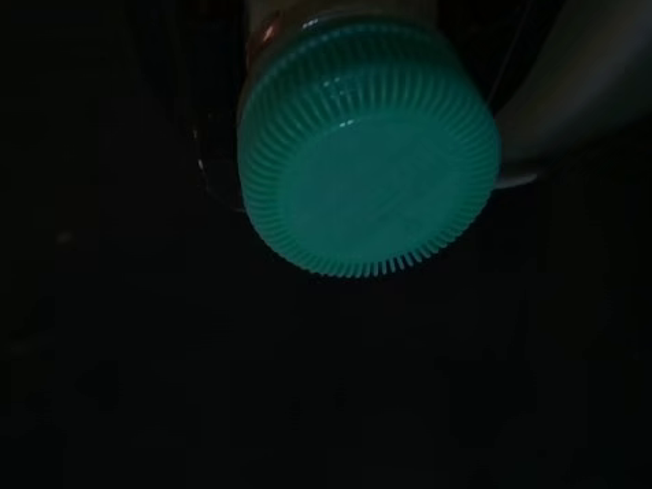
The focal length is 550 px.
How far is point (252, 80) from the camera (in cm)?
7.0
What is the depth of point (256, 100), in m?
0.068
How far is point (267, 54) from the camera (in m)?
0.068
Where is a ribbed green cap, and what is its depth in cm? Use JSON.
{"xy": [370, 140], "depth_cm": 6.5}
